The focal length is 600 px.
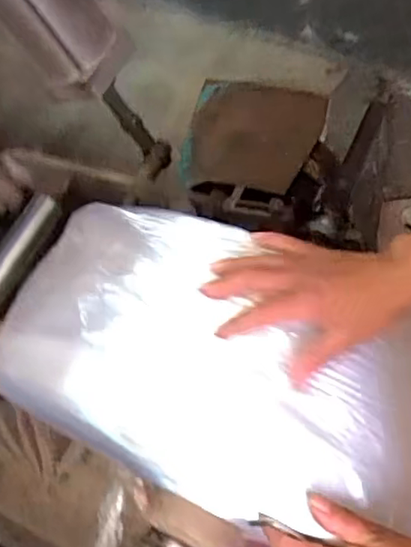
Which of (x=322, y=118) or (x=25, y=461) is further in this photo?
(x=25, y=461)

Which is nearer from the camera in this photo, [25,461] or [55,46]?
[55,46]

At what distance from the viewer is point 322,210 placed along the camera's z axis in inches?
31.94

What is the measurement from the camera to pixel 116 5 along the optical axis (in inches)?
60.07

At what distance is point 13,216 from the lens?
105.2 centimetres

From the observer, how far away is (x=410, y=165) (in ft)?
4.340

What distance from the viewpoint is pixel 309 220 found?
0.801 meters

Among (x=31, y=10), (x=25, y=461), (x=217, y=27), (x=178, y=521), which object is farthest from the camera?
(x=217, y=27)

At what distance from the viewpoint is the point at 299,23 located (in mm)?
1429

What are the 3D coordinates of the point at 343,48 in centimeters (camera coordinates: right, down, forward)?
(32.7, -53.5, 140.6)

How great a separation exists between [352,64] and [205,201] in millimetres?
745

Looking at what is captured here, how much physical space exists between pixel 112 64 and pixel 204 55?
2.531 feet

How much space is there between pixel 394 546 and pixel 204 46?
1.350m

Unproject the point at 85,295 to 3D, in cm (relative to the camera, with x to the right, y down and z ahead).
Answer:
(-9.9, 1.8, 50.4)

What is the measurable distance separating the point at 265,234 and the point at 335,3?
1.062 m

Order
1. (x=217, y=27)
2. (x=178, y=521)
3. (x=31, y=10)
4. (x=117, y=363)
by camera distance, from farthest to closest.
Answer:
1. (x=217, y=27)
2. (x=31, y=10)
3. (x=178, y=521)
4. (x=117, y=363)

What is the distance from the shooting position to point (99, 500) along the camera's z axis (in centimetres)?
109.8

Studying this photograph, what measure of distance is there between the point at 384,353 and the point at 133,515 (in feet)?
2.420

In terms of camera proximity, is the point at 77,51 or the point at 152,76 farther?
the point at 152,76

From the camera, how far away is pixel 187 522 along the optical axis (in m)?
0.641

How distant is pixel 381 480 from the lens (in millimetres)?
458

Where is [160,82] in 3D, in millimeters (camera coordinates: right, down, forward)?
(-117, -495, 1545)

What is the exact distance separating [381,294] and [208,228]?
163 millimetres
